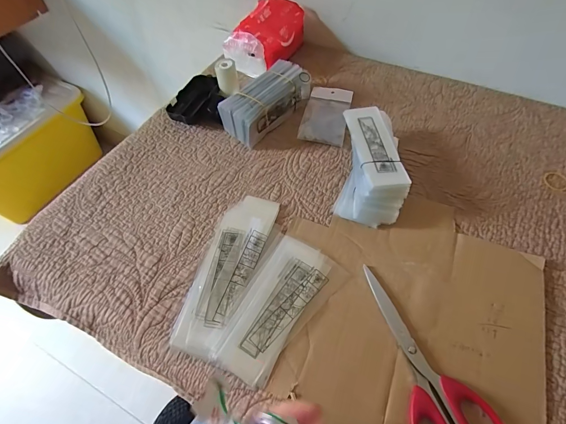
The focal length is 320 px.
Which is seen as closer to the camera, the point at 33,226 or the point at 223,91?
the point at 33,226

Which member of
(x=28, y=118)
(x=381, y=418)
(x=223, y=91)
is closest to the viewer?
(x=381, y=418)

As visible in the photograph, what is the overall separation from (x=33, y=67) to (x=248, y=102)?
1284 millimetres

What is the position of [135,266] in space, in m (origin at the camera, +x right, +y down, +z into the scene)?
(-0.175, 0.065, 0.377)

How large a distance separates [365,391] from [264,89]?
1.360 ft

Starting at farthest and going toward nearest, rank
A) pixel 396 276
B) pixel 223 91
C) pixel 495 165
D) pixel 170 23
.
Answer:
1. pixel 170 23
2. pixel 223 91
3. pixel 495 165
4. pixel 396 276

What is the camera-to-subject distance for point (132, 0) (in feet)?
2.612

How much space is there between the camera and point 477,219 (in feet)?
1.323

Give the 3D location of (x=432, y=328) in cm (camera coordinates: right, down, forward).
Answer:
(15.5, 12.1, 32.9)

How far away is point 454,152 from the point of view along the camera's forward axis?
18.50 inches

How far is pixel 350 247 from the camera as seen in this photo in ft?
1.252

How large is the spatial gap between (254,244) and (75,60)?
4.087 ft

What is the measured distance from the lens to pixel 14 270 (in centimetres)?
38.4

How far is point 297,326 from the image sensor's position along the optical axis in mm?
329

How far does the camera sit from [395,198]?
1.242 feet

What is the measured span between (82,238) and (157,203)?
9.9cm

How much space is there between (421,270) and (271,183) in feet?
0.726

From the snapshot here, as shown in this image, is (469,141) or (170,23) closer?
(469,141)

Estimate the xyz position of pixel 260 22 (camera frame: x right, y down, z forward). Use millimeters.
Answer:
(-40, -331, 554)

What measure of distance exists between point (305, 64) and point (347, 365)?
1.731 feet

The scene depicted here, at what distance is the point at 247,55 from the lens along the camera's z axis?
1.826ft

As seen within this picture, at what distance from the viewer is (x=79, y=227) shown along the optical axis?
1.349ft
